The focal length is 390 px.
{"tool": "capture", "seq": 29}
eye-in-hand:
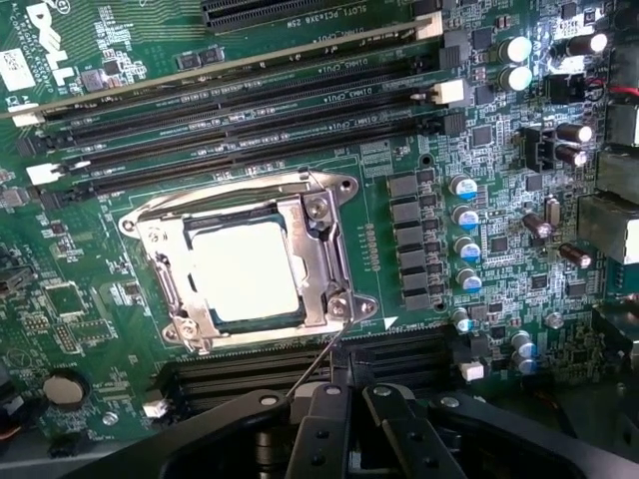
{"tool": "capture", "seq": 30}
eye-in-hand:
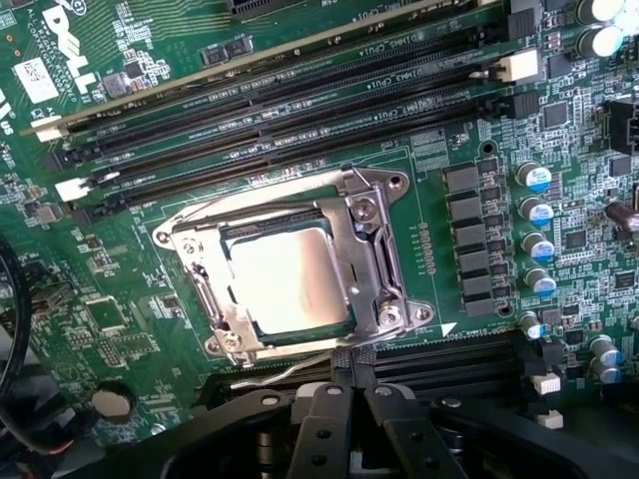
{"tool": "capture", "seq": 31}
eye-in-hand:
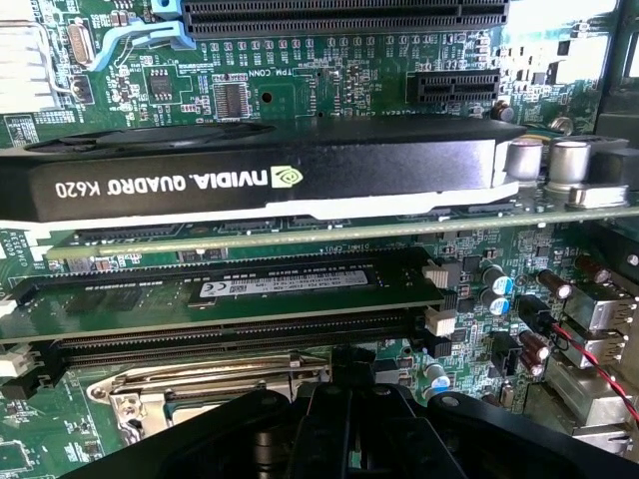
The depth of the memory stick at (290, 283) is 12.7 centimetres.
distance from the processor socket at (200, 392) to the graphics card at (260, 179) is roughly 12.4 centimetres
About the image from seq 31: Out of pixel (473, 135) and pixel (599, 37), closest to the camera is pixel (473, 135).
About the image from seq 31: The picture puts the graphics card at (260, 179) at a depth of 5.9 centimetres.
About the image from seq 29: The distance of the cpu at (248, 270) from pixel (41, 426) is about 16.4 centimetres.
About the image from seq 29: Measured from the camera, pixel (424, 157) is 15.2 centimetres away.
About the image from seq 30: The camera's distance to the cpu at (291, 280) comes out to 15.1 centimetres.
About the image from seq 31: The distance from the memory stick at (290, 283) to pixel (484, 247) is 7.6 centimetres.
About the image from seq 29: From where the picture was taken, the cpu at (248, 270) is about 16.4 centimetres away.
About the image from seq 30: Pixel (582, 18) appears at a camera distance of 11.2 centimetres.
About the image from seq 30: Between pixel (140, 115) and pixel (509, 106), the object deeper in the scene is pixel (140, 115).
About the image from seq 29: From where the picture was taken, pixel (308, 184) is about 15.5 centimetres away.
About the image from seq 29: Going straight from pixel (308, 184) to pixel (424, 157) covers 4.6 centimetres.
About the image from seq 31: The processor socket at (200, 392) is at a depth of 15.5 centimetres.
